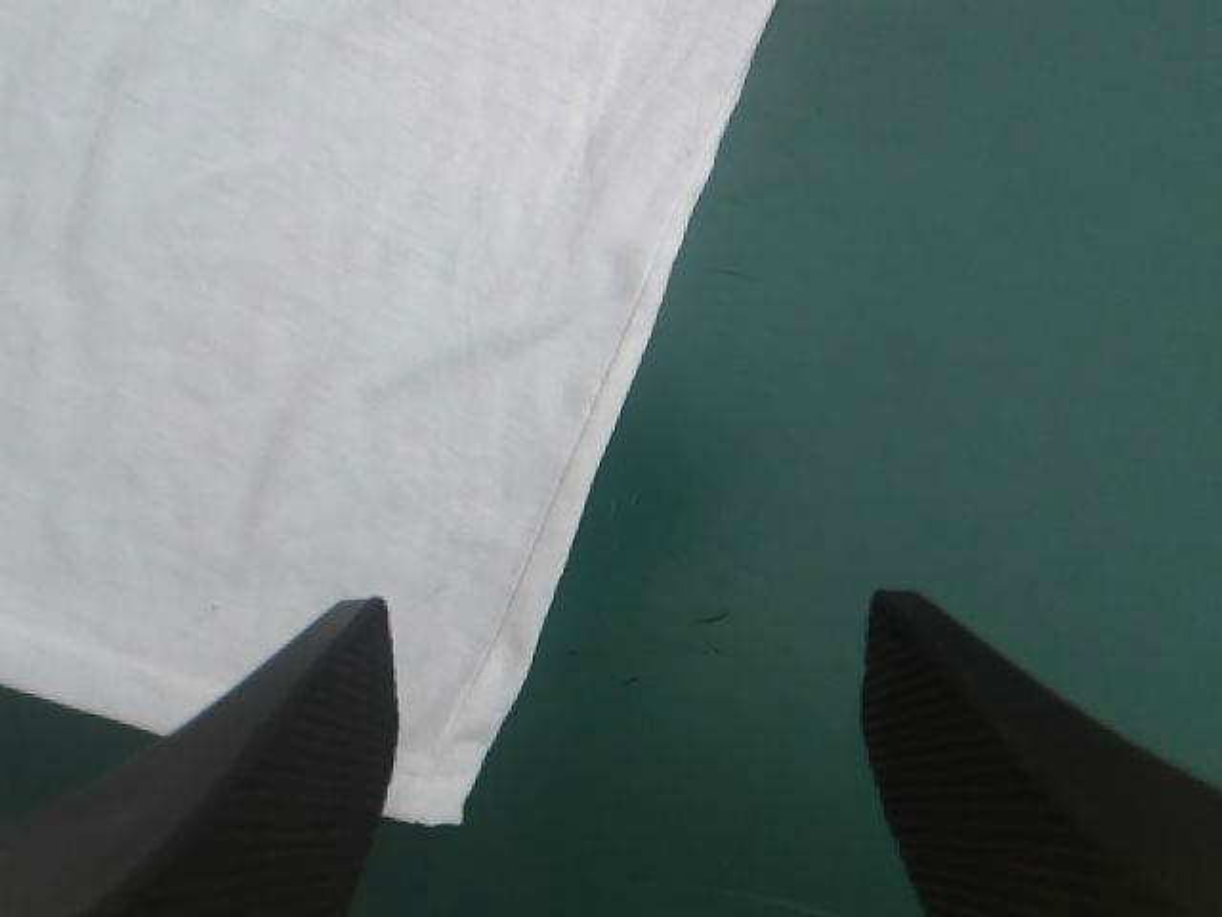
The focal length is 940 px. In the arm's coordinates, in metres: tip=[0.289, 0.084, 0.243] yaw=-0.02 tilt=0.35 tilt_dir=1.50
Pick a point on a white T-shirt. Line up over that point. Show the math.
White T-shirt: pixel (337, 253)
Where the gripper would land: (600, 511)
Offset right in the picture ≈ -0.079 m
Offset up in the picture ≈ 0.074 m
Picture right, in the arm's axes = (cos(yaw), sin(yaw)) = (cos(-0.02), sin(-0.02)) = (1.000, -0.020)
Picture up, in the arm's axes = (-sin(yaw), cos(yaw)) = (0.020, 1.000)
Move = offset right × picture right + offset up × picture up = -0.079 × (1.000, -0.020) + 0.074 × (0.020, 1.000) = (-0.078, 0.076) m
New position = tip + move = (0.289, 0.084) + (-0.078, 0.076) = (0.211, 0.160) m
Distance to move = √((-0.078)² + 0.076²) = 0.109 m
Lined up to begin with (within 0.02 m)? 0.109 ≥ 0.02, so no
